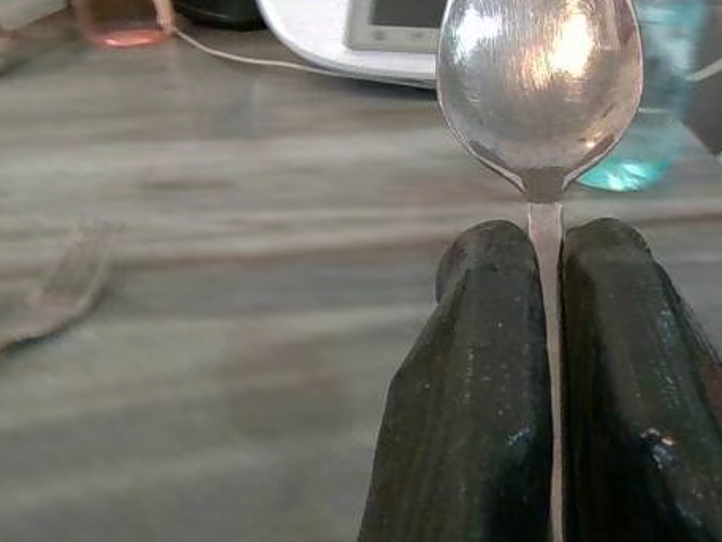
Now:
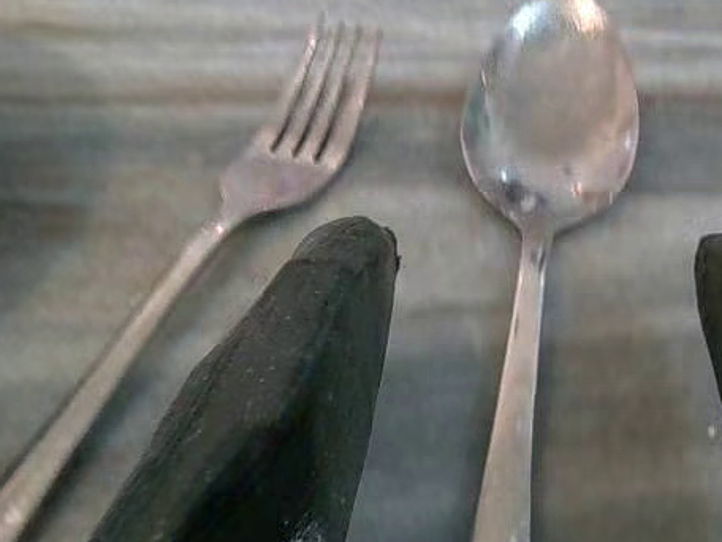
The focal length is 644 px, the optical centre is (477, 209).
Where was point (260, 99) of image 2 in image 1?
[24, 276]
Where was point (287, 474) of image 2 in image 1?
on the gripper
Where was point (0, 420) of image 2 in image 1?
out of view
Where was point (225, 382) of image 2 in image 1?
on the gripper
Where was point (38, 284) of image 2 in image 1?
out of view
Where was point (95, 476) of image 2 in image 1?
out of view
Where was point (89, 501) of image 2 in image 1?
out of view
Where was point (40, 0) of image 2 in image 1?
out of view
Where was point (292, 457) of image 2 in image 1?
on the gripper
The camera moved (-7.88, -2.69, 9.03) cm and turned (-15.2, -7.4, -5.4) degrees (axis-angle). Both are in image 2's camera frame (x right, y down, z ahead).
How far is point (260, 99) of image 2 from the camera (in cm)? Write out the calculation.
Match in image 1: (24, 276)
Lens distortion: small
Without the rotation = (24, 276) rotated by (15.2, 7.4, 5.4) degrees = (137, 69)
Disparity in x = 137 - 260 = -123 px
Pixels from centre = 137 - 477 = -340 px
Depth = (focal length * move right - pixels from centre * move ahead) / disparity = (644 * (-7.88) - (-340) * 9.03) / (-123) = (-5074.72 - (-3070.2)) / (-123) = -2004.52 / (-123) = 16.3 cm
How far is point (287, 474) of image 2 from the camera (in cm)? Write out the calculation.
Match in image 1: it moves with the camera, so can't triangulate
Depth: about 6.1 cm
